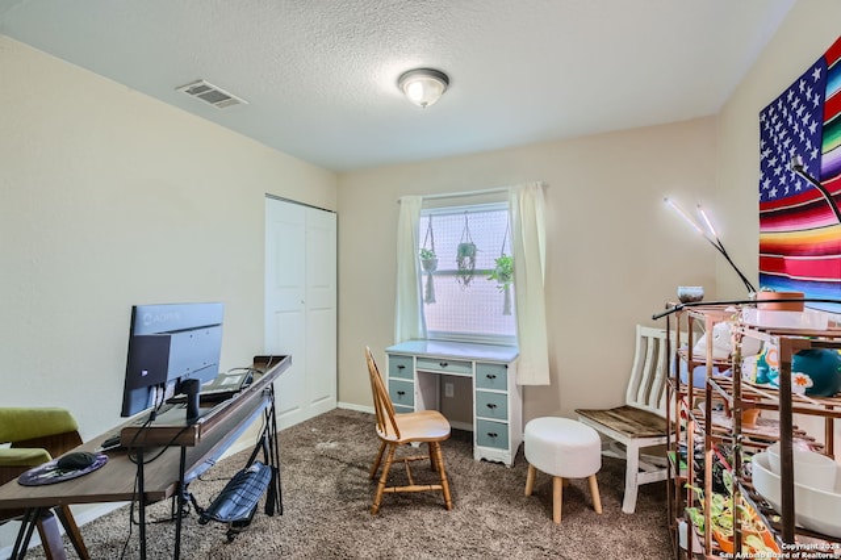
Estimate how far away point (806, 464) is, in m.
0.923
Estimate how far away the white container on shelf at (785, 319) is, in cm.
96.3
